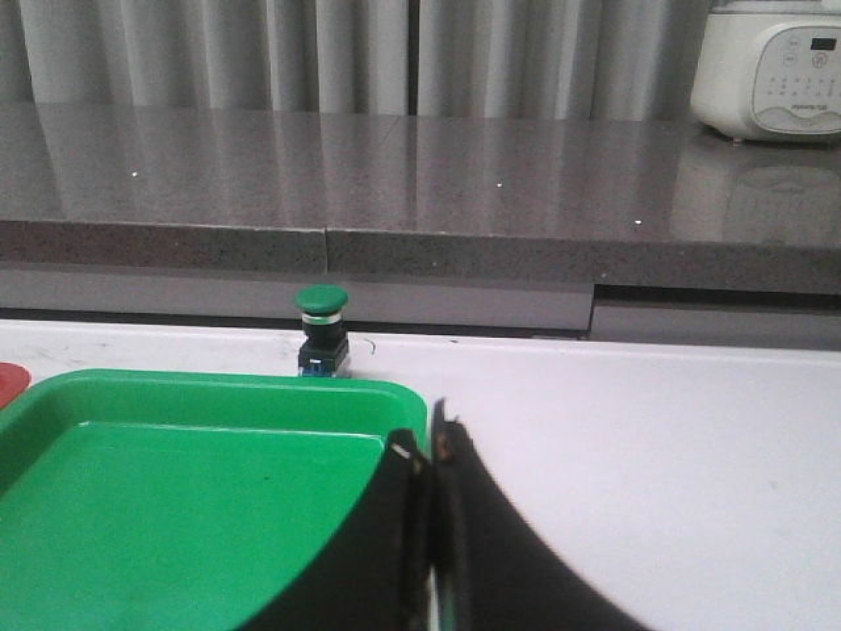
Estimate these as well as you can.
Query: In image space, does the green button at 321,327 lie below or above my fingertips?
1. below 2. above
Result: 2
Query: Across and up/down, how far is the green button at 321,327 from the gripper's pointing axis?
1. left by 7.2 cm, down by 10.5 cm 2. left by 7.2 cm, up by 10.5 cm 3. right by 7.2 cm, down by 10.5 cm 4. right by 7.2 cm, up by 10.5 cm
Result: 1
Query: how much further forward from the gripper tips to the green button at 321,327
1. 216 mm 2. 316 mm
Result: 2
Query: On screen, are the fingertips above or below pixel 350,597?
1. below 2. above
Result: 2
